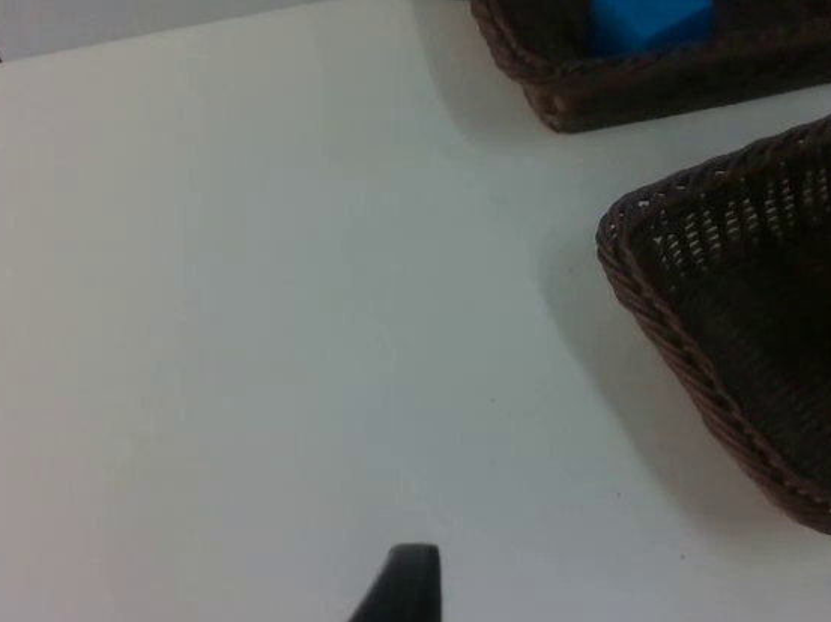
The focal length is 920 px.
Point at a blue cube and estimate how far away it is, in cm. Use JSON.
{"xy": [651, 9], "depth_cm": 52.5}
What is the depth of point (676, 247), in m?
0.478
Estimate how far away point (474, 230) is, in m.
0.528
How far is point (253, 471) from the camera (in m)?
0.450
